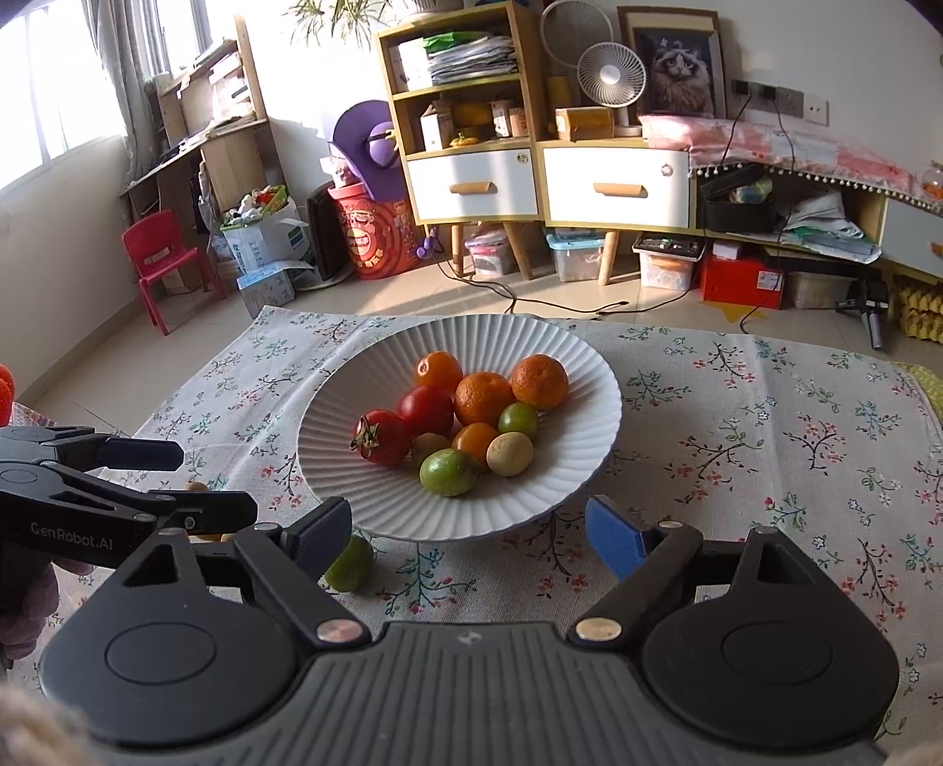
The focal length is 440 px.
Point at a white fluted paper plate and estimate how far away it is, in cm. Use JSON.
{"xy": [391, 504], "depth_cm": 23.5}
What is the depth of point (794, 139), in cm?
66.9
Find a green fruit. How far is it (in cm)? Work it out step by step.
Pixel: (449, 472)
Edge pixels: (422, 464), (476, 482)
Size in the image = sqrt((476 - 422)**2 + (482 - 464)**2) = 57 px
Real size ~ 3.1 cm
Depth = focal length * real size / size in the image = 440 * 3.1 / 57 = 23.9 cm
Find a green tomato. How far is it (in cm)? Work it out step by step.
Pixel: (518, 416)
Edge pixels: (500, 414), (539, 425)
Size in the image = sqrt((539 - 500)**2 + (425 - 414)**2) = 41 px
Real size ~ 2.4 cm
Depth = focal length * real size / size in the image = 440 * 2.4 / 41 = 25.8 cm
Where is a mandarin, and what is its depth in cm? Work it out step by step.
Pixel: (538, 379)
Edge pixels: (513, 368), (566, 395)
Size in the image = sqrt((566 - 513)**2 + (395 - 368)**2) = 59 px
Real size ~ 3.7 cm
Depth = focal length * real size / size in the image = 440 * 3.7 / 59 = 27.6 cm
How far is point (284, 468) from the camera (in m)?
0.31
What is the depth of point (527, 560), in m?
0.22
